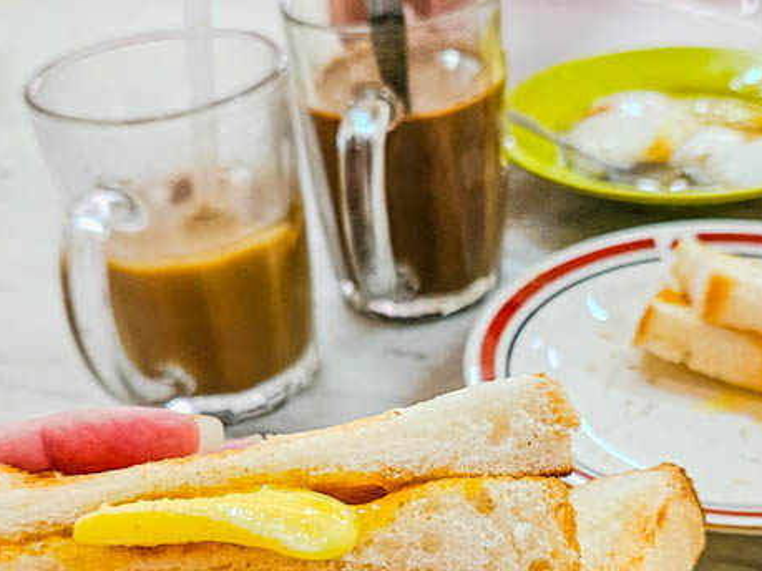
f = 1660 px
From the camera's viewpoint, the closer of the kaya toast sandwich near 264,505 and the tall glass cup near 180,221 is the kaya toast sandwich.
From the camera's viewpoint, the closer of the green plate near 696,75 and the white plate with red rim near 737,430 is the white plate with red rim.
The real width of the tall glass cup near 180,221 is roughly 7.0 cm.
